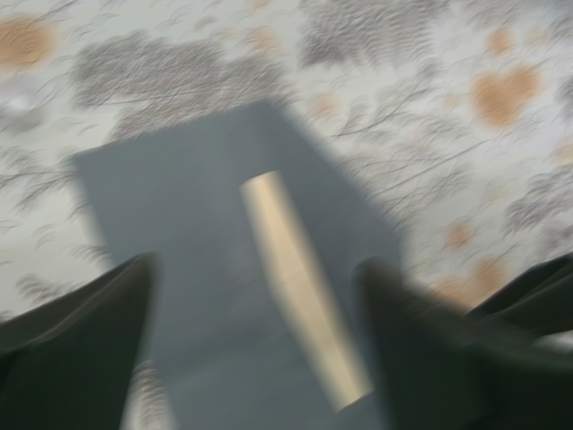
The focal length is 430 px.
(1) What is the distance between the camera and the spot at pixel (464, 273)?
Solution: 309 mm
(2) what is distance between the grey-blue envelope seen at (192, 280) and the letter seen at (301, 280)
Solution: 65 mm
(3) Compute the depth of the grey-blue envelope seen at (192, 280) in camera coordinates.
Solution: 237 mm
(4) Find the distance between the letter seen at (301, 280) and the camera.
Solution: 260 mm
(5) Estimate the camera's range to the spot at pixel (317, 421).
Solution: 248 mm
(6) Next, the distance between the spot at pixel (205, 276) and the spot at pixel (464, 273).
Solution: 182 mm
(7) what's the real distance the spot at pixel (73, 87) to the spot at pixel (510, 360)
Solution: 243 mm
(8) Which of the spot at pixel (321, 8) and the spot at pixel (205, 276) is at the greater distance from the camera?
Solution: The spot at pixel (321, 8)
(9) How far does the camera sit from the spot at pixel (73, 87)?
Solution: 232 mm
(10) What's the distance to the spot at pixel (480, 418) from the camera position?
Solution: 69 mm
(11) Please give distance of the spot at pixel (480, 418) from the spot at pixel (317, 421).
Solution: 199 mm
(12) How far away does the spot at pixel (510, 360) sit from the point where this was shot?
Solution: 65 mm
